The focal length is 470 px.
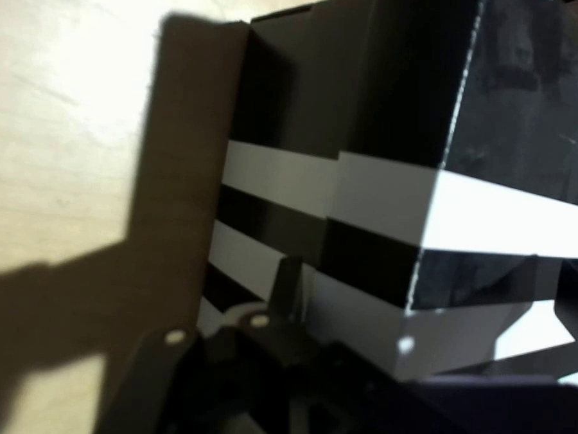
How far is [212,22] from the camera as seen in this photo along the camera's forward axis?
0.214m

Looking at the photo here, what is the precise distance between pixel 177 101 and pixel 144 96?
14mm

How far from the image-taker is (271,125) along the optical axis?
196 mm

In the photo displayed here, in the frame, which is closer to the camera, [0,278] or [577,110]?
[577,110]

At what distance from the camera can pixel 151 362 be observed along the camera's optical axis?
0.102 m

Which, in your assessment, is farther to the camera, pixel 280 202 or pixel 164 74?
pixel 164 74

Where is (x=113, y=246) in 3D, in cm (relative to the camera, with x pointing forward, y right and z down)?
(21.6, -7.6, 1.3)

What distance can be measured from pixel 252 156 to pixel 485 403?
0.482 feet

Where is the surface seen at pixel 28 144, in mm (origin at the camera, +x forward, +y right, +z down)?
(189, -97, -27)

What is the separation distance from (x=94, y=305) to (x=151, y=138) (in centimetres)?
7.7

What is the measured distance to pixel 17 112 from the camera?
0.185 meters

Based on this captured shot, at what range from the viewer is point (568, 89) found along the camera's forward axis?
14.0 centimetres

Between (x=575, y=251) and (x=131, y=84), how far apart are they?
0.622 ft

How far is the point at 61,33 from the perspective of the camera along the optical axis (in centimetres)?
18.6

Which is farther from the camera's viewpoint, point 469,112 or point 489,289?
point 489,289

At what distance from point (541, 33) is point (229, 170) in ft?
0.475

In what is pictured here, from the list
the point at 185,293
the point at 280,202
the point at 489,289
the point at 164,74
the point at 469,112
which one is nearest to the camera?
the point at 469,112

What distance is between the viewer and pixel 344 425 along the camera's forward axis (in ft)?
0.267

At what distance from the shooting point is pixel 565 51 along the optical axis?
5.31 inches

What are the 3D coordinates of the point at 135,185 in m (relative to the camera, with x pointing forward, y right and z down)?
(0.214, -0.066, -0.014)

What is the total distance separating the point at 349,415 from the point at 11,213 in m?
0.165

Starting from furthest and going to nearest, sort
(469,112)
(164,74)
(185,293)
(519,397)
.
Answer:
(185,293) → (164,74) → (469,112) → (519,397)

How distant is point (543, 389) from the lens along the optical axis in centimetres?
8.9
